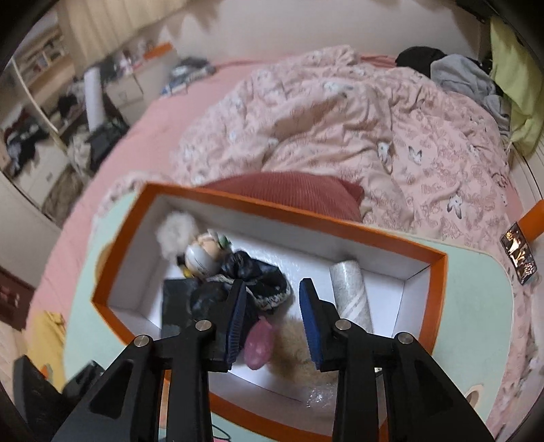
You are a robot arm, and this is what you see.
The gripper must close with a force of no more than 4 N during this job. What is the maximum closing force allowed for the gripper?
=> The maximum closing force allowed is 4 N.
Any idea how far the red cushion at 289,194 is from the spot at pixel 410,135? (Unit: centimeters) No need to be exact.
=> 51
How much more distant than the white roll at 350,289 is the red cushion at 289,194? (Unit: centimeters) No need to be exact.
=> 9
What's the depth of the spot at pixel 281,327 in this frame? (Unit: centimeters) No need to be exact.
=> 16
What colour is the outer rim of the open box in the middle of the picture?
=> The rim of the box is orange-brown.
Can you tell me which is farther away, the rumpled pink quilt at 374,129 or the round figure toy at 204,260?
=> rumpled pink quilt
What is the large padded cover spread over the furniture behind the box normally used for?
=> It is normally used to keep a person warm in bed.
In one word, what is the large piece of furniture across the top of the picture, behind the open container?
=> Bed
